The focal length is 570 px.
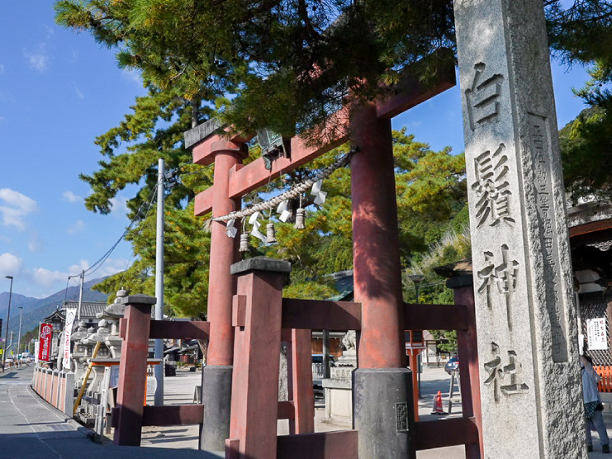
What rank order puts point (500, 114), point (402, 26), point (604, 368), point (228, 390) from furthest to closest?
1. point (604, 368)
2. point (228, 390)
3. point (402, 26)
4. point (500, 114)

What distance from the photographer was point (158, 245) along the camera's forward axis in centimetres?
1425

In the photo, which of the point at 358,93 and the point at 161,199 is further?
the point at 161,199

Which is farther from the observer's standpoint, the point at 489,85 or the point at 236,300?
the point at 236,300

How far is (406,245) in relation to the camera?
13.6 meters

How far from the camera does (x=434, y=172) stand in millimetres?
14010

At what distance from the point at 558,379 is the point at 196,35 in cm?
403

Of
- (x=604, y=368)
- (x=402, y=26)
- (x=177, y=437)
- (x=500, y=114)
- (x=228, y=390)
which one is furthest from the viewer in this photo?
(x=604, y=368)

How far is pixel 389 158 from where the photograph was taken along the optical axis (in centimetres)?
670

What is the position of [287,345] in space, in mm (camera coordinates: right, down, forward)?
(-408, 2475, 12143)

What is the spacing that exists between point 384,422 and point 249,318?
178 centimetres

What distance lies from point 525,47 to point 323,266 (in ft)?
51.1

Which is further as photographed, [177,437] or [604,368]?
[604,368]

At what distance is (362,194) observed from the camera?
6551mm

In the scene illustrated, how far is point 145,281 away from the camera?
2097 cm

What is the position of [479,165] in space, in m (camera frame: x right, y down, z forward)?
(1.32, -0.49, 4.37)

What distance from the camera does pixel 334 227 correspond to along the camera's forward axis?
45.7ft

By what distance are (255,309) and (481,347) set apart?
2.26 m

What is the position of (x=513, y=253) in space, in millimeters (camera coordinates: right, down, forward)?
(1451, 165, 4009)

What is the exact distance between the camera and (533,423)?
12.2 feet

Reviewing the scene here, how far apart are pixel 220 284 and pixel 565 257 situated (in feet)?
19.1

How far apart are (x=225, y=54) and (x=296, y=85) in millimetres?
780

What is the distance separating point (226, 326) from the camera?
861 centimetres
